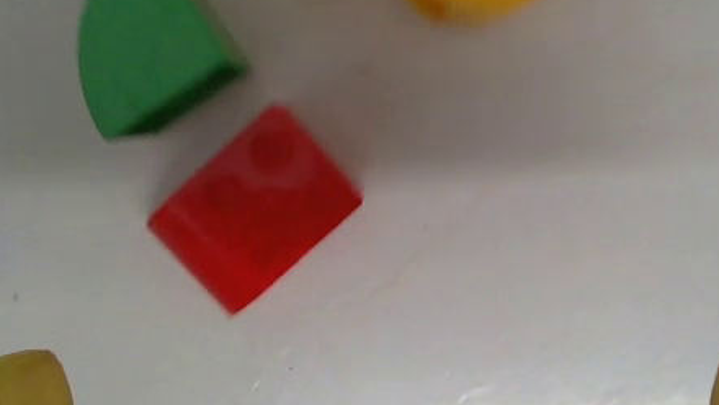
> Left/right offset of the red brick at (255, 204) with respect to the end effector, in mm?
From here, 30 millimetres to the left.
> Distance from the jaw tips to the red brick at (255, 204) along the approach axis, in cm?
Around 5.9 centimetres to go.
